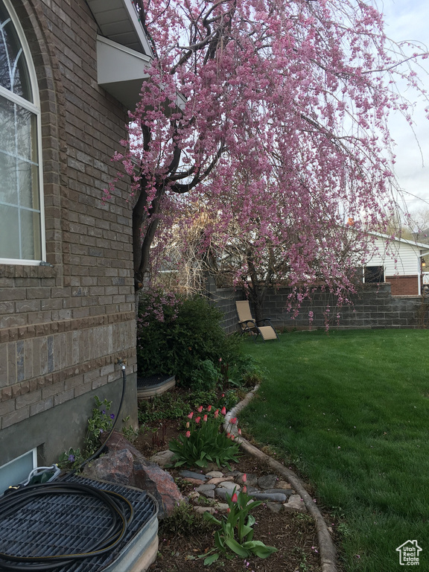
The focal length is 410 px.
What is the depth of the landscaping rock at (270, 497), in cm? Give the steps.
Opposite edges: (248, 494), (286, 498)
Actual size ~ 27.5 cm
Apparent size = sqrt((286 - 248)**2 + (498 - 494)**2) = 38 px
Depth = focal length * actual size / apparent size = 410 * 27.5 / 38 = 296.7 cm
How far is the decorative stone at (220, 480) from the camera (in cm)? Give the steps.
Opposite edges: (207, 482), (234, 479)
Actual size ~ 20.8 cm
Apparent size = sqrt((234 - 207)**2 + (482 - 479)**2) = 27 px
Depth = focal length * actual size / apparent size = 410 * 20.8 / 27 = 315.9 cm
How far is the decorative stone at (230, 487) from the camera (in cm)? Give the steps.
Opposite edges: (219, 482), (239, 489)
Actual size ~ 15.8 cm
Apparent size = sqrt((239 - 219)**2 + (489 - 482)**2) = 21 px
Depth = focal length * actual size / apparent size = 410 * 15.8 / 21 = 308.5 cm
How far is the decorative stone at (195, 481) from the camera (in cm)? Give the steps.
Opposite edges: (183, 479), (204, 482)
Actual size ~ 16.6 cm
Apparent size = sqrt((204 - 183)**2 + (482 - 479)**2) = 21 px
Depth = focal length * actual size / apparent size = 410 * 16.6 / 21 = 324.1 cm
